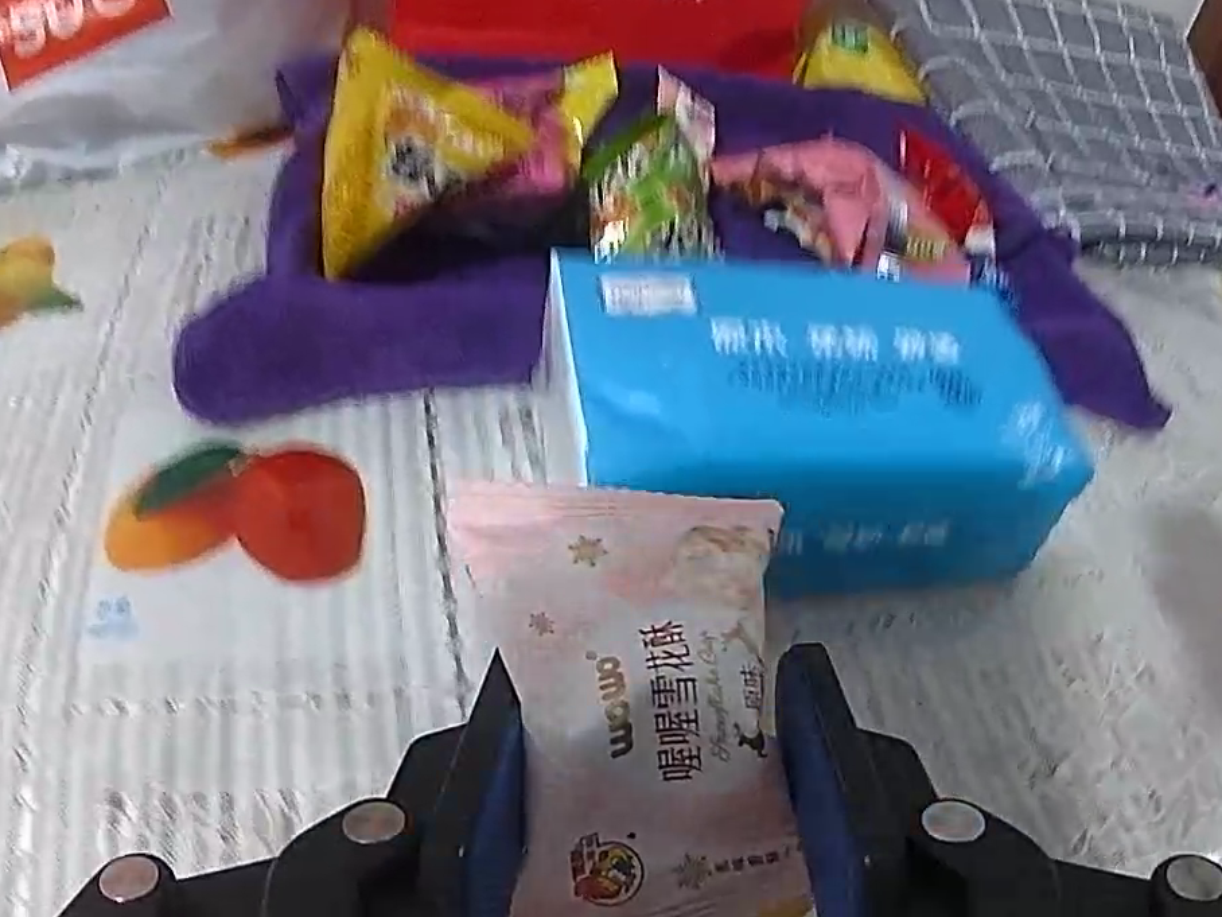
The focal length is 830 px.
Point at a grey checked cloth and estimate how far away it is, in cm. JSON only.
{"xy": [1088, 101], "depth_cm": 49.5}
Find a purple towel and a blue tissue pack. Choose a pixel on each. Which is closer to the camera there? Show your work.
Purple towel: at (444, 314), depth ≈ 25.0 cm
Blue tissue pack: at (901, 416), depth ≈ 21.5 cm
Depths: 21.5 < 25.0
Answer: blue tissue pack
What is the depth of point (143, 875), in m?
0.062
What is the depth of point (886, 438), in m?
0.210
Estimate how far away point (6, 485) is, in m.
0.209
